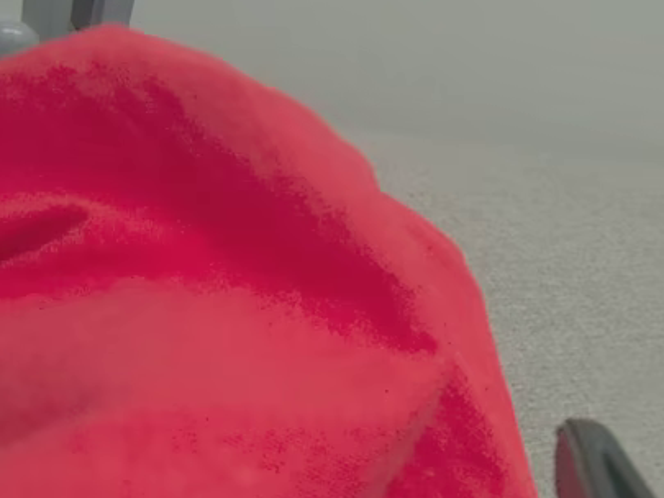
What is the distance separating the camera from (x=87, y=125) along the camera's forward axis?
0.387 ft

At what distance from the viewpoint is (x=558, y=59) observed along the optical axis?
2.728ft

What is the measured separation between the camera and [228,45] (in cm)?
68.1

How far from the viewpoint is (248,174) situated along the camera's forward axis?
11.7 centimetres

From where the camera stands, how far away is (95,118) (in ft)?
0.386

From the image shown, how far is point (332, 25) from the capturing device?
2.319 ft

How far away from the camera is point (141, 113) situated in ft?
0.385

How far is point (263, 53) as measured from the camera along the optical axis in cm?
69.9
